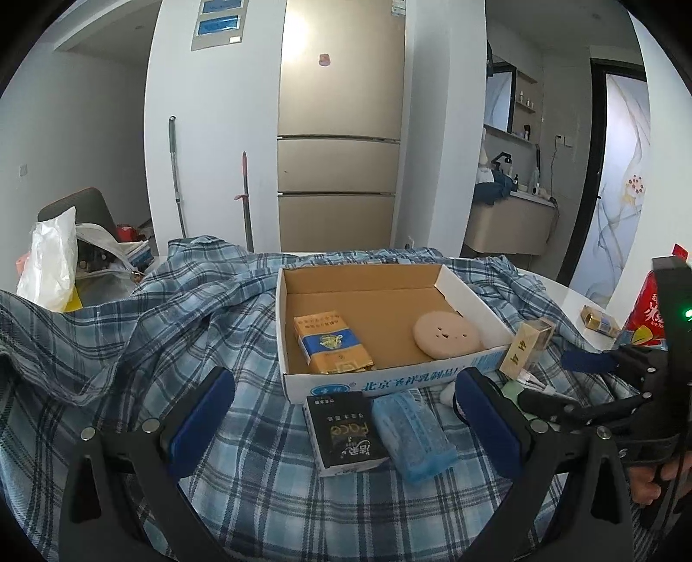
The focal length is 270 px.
what's the real distance point (340, 211) to point (428, 148)
Use centimeters. A rough figure will do. Number only.
=> 64
Out of point (476, 126) and point (373, 442), which is closer in?
=> point (373, 442)
Is point (428, 148) farther from the camera than point (352, 402), or is it the other way around?
=> point (428, 148)
